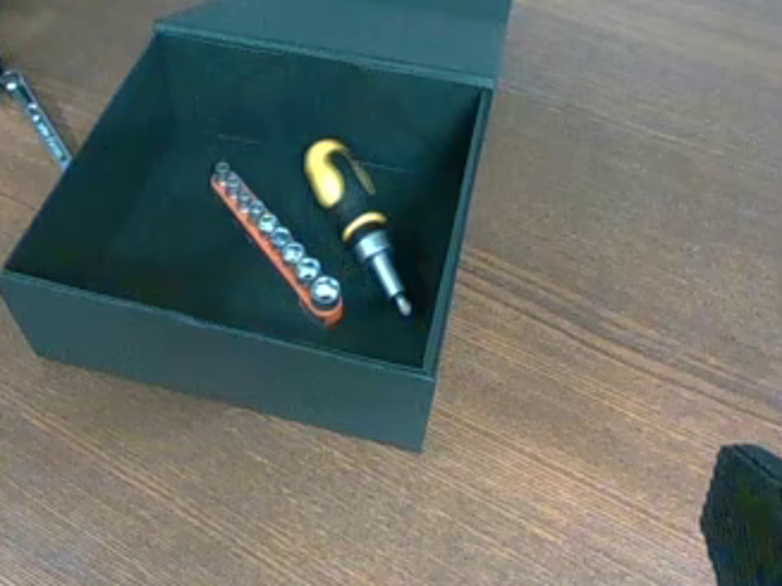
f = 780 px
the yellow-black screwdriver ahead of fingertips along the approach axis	347 mm
